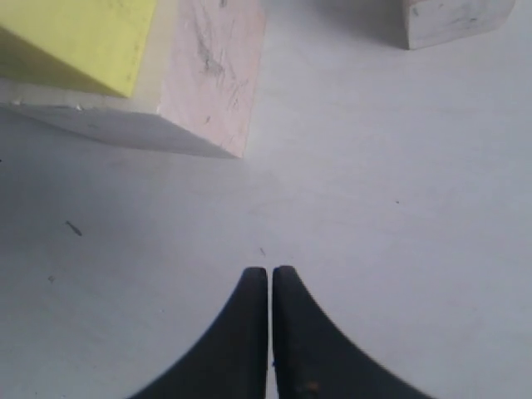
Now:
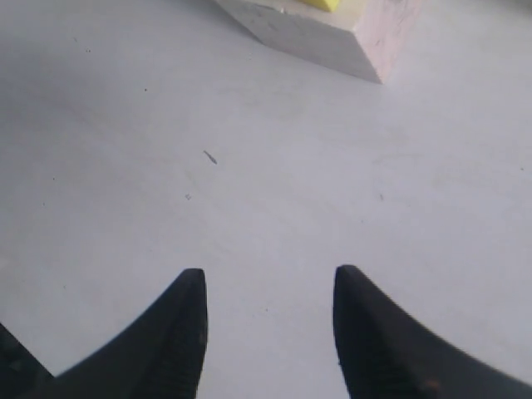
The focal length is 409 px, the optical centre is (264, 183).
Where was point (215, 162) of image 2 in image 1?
[80, 234]
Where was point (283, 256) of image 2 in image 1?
[163, 338]
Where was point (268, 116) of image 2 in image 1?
[134, 175]
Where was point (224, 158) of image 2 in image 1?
[89, 228]
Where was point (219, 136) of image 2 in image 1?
[82, 204]
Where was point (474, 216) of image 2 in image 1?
[358, 260]
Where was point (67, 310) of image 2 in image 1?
out of view
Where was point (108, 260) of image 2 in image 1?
out of view
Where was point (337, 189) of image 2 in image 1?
[214, 249]
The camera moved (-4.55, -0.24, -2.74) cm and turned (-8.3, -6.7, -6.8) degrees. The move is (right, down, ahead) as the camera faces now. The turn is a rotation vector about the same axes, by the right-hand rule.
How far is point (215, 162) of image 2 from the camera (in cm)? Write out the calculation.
Same point in image 1: (80, 234)
Lens distortion: small
Without the rotation = (80, 234) rotated by (8.3, 6.7, 6.8) degrees = (134, 155)
Disparity in x = 134 - 215 = -81 px
Pixels from centre = 134 - 264 = -130 px
Depth = (focal length * move right - pixels from centre * move ahead) / disparity = (409 * (-4.55) - (-130) * (-2.74)) / (-81) = (-1860.95 - 356.2) / (-81) = -2217.15 / (-81) = 27.4 cm
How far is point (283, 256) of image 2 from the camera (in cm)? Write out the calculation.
Same point in image 1: (163, 338)
Lens distortion: small
Without the rotation = (163, 338) rotated by (8.3, 6.7, 6.8) degrees = (202, 261)
Disparity in x = 202 - 283 = -81 px
Pixels from centre = 202 - 264 = -62 px
Depth = (focal length * move right - pixels from centre * move ahead) / disparity = (409 * (-4.55) - (-62) * (-2.74)) / (-81) = (-1860.95 - 169.88) / (-81) = -2030.83 / (-81) = 25.1 cm
